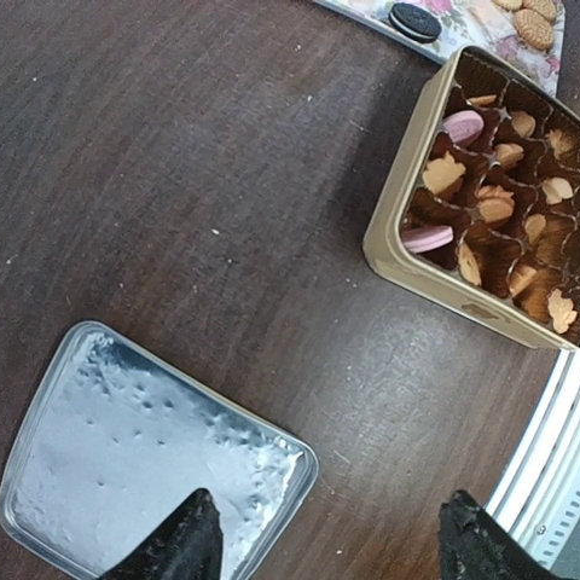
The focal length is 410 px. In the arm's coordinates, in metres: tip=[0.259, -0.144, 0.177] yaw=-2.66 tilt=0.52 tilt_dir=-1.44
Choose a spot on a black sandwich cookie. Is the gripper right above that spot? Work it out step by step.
Black sandwich cookie: at (418, 24)
Where the gripper would land: (278, 399)
Offset right in the picture ~ 0.099 m
Offset up in the picture ~ 0.287 m
Picture right, in the arm's axes = (cos(yaw), sin(yaw)) = (cos(-2.66), sin(-2.66)) = (-0.886, -0.463)
Picture up, in the arm's axes = (-sin(yaw), cos(yaw)) = (0.463, -0.886)
Move = offset right * picture right + offset up * picture up = 0.099 * (-0.886, -0.463) + 0.287 * (0.463, -0.886) = (0.045, -0.300) m
Target = tip + move = (0.259, -0.144) + (0.045, -0.300) = (0.304, -0.444) m
Length of the move = sqrt(0.045**2 + (-0.300)**2) = 0.303 m
Lined up (within 0.02 m)? 0.303 >= 0.02, so no
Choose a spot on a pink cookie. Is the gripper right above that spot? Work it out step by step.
Pink cookie: at (464, 126)
Where the gripper would land: (278, 399)
Offset right in the picture ~ 0.120 m
Offset up in the picture ~ 0.187 m
Picture right, in the arm's axes = (cos(yaw), sin(yaw)) = (cos(-2.66), sin(-2.66)) = (-0.886, -0.463)
Picture up, in the arm's axes = (-sin(yaw), cos(yaw)) = (0.463, -0.886)
Move = offset right * picture right + offset up * picture up = 0.120 * (-0.886, -0.463) + 0.187 * (0.463, -0.886) = (-0.020, -0.221) m
Target = tip + move = (0.259, -0.144) + (-0.020, -0.221) = (0.239, -0.365) m
Length of the move = sqrt((-0.020)**2 + (-0.221)**2) = 0.222 m
Lined up (within 0.02 m)? 0.222 >= 0.02, so no
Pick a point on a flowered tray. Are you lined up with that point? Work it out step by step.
Flowered tray: at (477, 23)
Where the gripper would land: (278, 399)
Offset right in the picture ~ 0.176 m
Offset up in the picture ~ 0.334 m
Picture right, in the arm's axes = (cos(yaw), sin(yaw)) = (cos(-2.66), sin(-2.66)) = (-0.886, -0.463)
Picture up, in the arm's axes = (-sin(yaw), cos(yaw)) = (0.463, -0.886)
Move = offset right * picture right + offset up * picture up = 0.176 * (-0.886, -0.463) + 0.334 * (0.463, -0.886) = (-0.001, -0.377) m
Target = tip + move = (0.259, -0.144) + (-0.001, -0.377) = (0.258, -0.521) m
Length of the move = sqrt((-0.001)**2 + (-0.377)**2) = 0.377 m
Lined up (within 0.02 m)? 0.377 >= 0.02, so no
